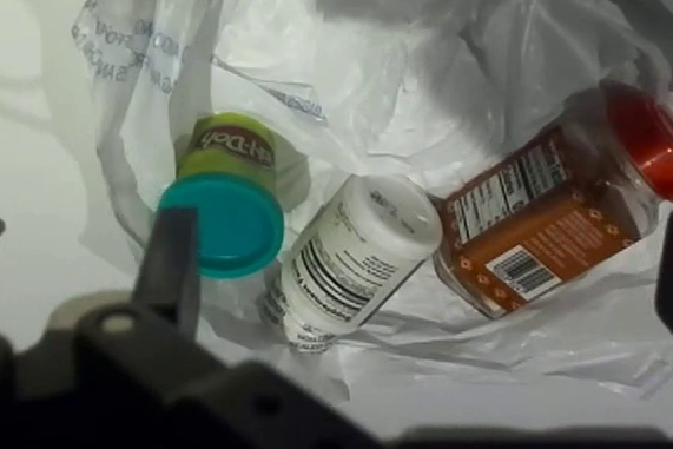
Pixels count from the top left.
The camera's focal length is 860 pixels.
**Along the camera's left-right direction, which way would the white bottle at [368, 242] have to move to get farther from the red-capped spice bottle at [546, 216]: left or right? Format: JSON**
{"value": "left"}

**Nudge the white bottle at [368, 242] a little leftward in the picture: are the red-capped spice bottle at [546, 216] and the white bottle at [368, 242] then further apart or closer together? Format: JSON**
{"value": "further apart"}

